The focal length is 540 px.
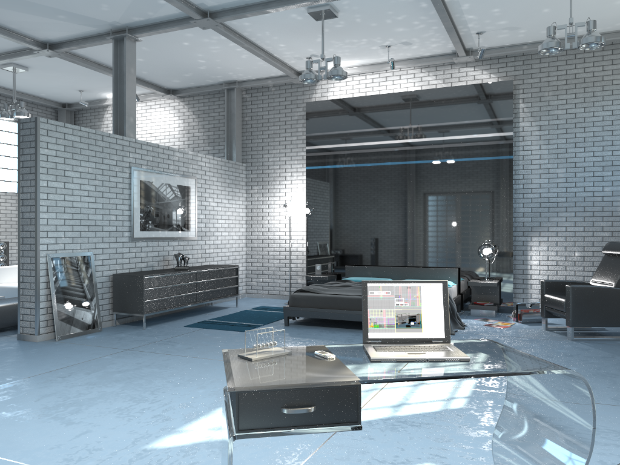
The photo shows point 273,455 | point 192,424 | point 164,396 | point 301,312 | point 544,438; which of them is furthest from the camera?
point 301,312

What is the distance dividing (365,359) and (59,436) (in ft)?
7.07

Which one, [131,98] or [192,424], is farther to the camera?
[131,98]

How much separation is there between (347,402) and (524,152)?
7.24 m

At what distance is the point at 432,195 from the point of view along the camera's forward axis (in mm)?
8511

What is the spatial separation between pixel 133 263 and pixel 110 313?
2.48 ft

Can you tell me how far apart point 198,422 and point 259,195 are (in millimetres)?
6803

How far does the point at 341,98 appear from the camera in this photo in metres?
9.14

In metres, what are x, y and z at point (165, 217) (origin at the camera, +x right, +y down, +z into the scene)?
(-2.13, -0.22, 7.93)

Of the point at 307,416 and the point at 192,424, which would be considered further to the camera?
the point at 192,424

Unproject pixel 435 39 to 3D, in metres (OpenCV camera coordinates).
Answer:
(1.80, -2.78, 7.75)

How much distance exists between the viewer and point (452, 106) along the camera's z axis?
8388mm

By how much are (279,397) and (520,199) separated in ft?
23.7

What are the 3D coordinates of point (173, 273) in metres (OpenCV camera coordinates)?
(-1.84, 0.55, 7.24)

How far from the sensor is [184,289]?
749cm

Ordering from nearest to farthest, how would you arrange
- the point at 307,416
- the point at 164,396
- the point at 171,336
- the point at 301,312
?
the point at 307,416 < the point at 164,396 < the point at 171,336 < the point at 301,312

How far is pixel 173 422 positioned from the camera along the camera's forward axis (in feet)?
11.3

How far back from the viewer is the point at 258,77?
31.7 ft

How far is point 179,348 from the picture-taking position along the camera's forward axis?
563cm

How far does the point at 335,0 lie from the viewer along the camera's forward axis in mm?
6174

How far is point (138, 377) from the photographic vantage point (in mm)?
4504

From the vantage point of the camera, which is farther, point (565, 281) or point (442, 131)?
point (442, 131)

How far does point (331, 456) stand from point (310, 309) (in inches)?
153
